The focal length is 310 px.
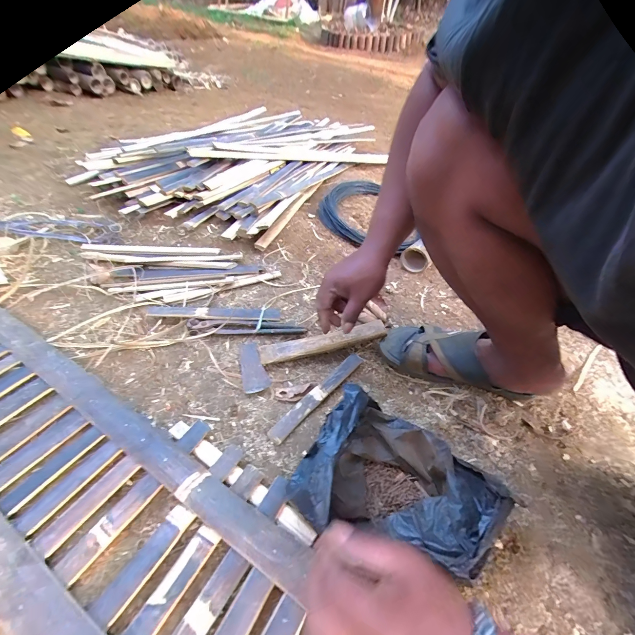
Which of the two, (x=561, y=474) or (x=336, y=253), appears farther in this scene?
(x=336, y=253)

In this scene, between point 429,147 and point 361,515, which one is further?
point 361,515

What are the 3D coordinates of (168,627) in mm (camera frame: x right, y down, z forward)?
(-150, 313, 309)

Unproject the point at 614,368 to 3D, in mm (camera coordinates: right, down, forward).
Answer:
(567, 97, 584)

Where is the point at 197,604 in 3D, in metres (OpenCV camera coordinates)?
(-0.124, 0.296, 0.316)

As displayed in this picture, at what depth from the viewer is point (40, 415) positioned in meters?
0.43

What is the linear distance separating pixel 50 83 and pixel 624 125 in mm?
2231

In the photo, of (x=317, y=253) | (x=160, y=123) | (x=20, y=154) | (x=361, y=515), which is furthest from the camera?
(x=160, y=123)

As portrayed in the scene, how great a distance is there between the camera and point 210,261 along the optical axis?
2.225ft

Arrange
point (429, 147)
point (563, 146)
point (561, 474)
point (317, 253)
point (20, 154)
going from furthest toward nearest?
point (20, 154)
point (317, 253)
point (561, 474)
point (429, 147)
point (563, 146)

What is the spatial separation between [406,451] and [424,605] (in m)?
0.21

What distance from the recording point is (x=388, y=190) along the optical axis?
40.7 centimetres

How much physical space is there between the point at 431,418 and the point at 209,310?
0.43 m

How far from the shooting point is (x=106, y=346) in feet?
1.74

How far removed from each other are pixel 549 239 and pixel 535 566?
0.40 m

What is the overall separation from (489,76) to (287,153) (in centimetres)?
95.9

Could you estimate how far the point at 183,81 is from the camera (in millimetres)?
2156

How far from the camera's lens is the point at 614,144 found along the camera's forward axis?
0.527 ft

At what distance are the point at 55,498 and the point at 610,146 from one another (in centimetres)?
59.0

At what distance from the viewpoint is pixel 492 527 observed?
314mm

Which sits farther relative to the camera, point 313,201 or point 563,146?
point 313,201

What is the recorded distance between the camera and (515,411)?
1.651 feet

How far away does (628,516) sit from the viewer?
0.41 m
